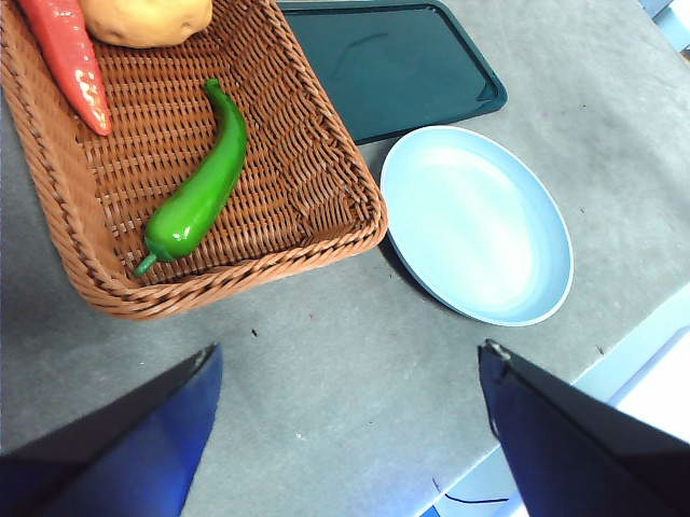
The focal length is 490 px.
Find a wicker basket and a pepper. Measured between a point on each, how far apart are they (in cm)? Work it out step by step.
Wicker basket: pixel (323, 162), depth ≈ 35.7 cm
Pepper: pixel (199, 189), depth ≈ 30.7 cm
Offset across the image ≈ 7.9 cm
Depth offset = 35.7 - 30.7 = 5.0 cm
Straight-line distance = sqrt(offset across the image^2 + depth offset^2) = sqrt(7.9^2 + 5.0^2) = 9.3 cm
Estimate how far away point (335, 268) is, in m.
0.370
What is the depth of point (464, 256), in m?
0.426
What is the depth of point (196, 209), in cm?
29.8
